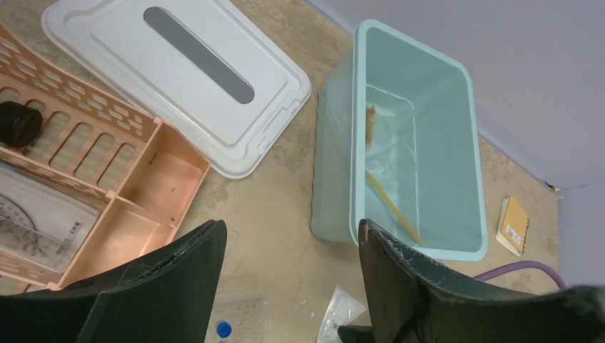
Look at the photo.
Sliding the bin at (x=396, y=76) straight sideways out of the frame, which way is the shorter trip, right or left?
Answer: Right.
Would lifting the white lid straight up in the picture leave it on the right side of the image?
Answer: No.
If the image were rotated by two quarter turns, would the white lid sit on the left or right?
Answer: Right.
